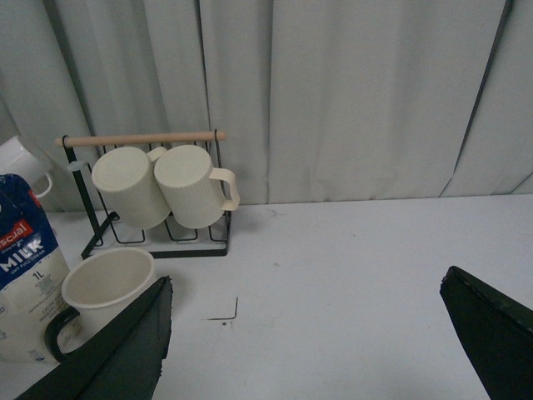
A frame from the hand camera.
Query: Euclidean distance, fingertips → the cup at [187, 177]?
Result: roughly 33.5 centimeters
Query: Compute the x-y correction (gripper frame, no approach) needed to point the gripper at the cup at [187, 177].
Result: 10.8 centimeters left, 10.8 centimeters down
